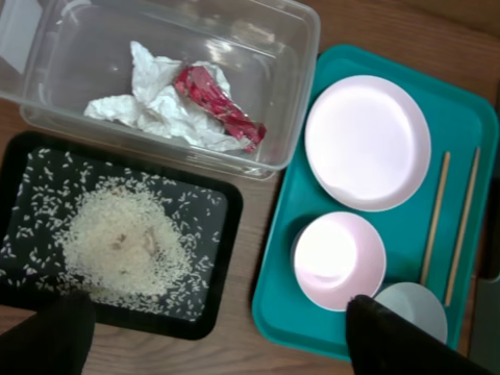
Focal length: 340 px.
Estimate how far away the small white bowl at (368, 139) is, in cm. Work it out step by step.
True span ≈ 18.5 cm
Edge pixels: (368, 76), (368, 210)
Apparent span = 210 - 76 = 134 px
Distance from the camera = focal length · true span / apparent span = 340 · 18.5 / 134 = 46.9 cm
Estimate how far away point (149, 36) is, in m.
0.433
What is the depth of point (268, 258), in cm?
44.0
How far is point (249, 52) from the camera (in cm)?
45.5
